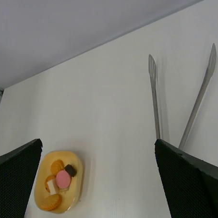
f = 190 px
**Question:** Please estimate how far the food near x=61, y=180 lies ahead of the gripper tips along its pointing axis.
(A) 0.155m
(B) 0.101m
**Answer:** B

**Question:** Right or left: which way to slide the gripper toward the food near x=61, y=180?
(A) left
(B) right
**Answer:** A

